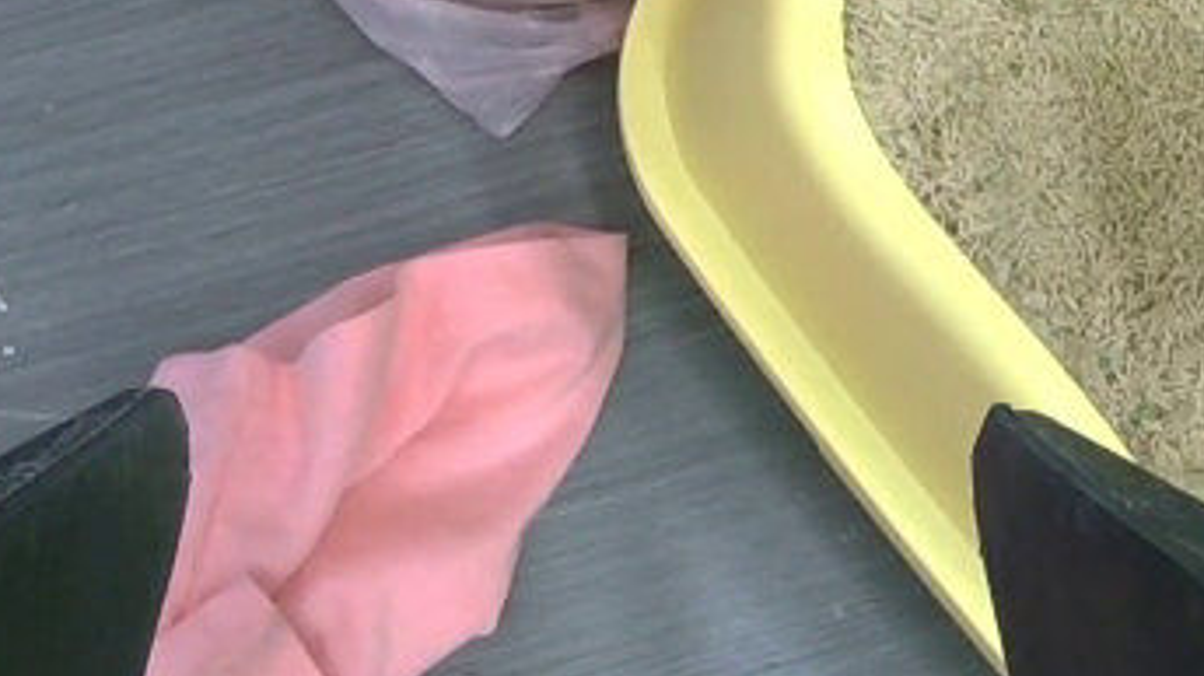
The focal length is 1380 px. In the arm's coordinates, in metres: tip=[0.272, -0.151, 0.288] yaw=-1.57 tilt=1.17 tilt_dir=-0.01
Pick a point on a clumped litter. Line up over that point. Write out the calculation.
Clumped litter: pixel (1104, 43)
Spot straight below the gripper: (559, 583)
Error right in the picture ≈ 0.174 m
Error up in the picture ≈ 0.172 m
Picture right, in the arm's axes = (cos(yaw), sin(yaw)) = (cos(-1.57), sin(-1.57)) = (0.001, -1.000)
Picture up, in the arm's axes = (-sin(yaw), cos(yaw)) = (1.000, 0.001)
Move = error right × picture right + error up × picture up = 0.174 × (0.001, -1.000) + 0.172 × (1.000, 0.001) = (0.172, -0.174) m
Goal = tip + move = (0.272, -0.151) + (0.172, -0.174) = (0.444, -0.325) m
Length of the move = √(0.172² + (-0.174)²) = 0.245 m
Lined up to begin with (within 0.02 m)? 0.245 ≥ 0.02, so no
